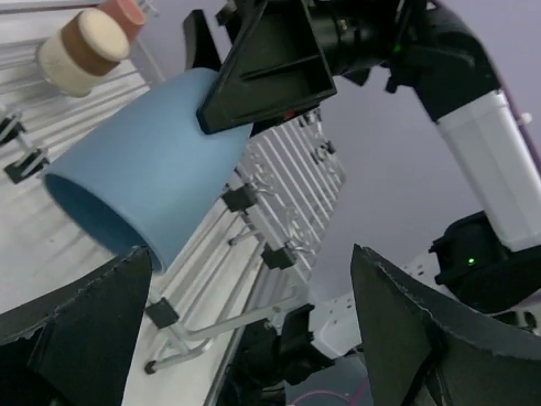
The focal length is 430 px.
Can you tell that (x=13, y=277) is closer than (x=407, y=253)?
Yes

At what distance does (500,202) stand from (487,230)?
59 millimetres

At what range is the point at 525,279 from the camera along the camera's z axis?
0.415 meters

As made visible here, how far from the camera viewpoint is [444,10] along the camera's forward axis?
33.9 centimetres

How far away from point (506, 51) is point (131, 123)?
24.85 inches

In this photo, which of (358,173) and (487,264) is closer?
(487,264)

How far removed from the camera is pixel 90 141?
0.673 ft

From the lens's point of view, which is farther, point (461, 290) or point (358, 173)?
point (358, 173)

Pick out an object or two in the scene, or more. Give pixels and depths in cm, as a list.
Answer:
- salmon-pink cup (127,11): 53.3 cm

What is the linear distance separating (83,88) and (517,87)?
626 mm

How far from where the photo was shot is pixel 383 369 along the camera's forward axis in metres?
0.108

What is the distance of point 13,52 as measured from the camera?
1.738 ft

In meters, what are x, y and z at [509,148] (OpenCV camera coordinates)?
(0.202, -0.046, 0.360)

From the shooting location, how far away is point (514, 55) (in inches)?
25.17

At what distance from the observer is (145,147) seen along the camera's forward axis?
203 millimetres

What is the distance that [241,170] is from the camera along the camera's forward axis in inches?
15.35

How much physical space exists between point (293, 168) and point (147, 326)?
27.2cm

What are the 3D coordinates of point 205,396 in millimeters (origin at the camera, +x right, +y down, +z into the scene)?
(-88, 262, 581)
